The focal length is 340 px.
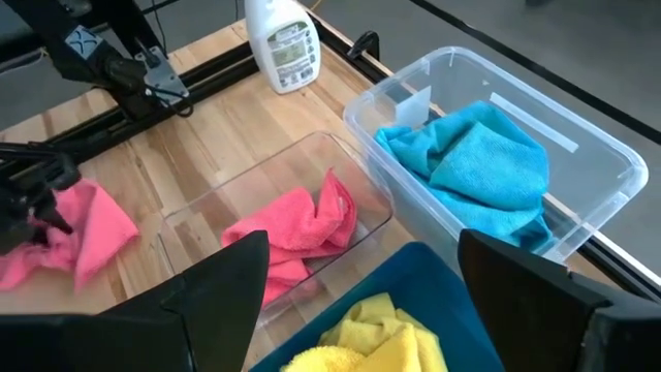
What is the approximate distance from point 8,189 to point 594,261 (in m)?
0.723

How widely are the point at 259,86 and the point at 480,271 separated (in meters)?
0.610

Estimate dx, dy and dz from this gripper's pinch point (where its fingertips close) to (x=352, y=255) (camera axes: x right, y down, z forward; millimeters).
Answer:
(12, 70, 332)

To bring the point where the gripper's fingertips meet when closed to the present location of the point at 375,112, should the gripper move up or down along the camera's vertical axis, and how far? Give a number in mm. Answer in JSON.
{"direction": "up", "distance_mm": 109}

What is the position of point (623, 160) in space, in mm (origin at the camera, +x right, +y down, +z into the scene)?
(272, -25, 315)

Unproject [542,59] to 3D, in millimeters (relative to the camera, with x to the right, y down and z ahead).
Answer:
(1145, -707, 1844)

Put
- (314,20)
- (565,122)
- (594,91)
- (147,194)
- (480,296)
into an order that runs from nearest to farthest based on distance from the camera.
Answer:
(480,296) < (565,122) < (147,194) < (314,20) < (594,91)

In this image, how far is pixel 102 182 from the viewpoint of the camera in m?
0.548

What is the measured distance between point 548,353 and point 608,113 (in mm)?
2023

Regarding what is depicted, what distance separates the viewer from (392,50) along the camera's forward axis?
1995 mm

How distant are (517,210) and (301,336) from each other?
0.254 metres

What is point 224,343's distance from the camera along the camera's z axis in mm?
75

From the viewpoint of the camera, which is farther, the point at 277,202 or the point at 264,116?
the point at 264,116

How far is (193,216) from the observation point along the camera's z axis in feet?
1.626

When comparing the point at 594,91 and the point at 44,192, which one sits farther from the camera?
the point at 594,91

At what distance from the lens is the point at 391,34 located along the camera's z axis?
2.075m

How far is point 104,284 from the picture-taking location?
0.452 meters

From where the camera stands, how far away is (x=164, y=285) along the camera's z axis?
6.9cm

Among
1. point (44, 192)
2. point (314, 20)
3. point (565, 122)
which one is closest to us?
point (565, 122)

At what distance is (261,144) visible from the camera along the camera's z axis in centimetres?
55.9

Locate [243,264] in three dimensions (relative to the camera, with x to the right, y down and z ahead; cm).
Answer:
(-2.3, 1.9, 8.3)

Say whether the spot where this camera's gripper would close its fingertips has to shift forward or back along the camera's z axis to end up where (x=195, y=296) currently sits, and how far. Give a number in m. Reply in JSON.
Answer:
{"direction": "back", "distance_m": 0.044}

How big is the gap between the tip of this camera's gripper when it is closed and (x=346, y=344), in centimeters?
26.3

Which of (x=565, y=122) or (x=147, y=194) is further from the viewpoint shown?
(x=147, y=194)

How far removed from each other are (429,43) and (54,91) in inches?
89.71

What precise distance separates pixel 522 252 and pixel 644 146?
6.369 ft

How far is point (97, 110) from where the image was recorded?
0.642 meters
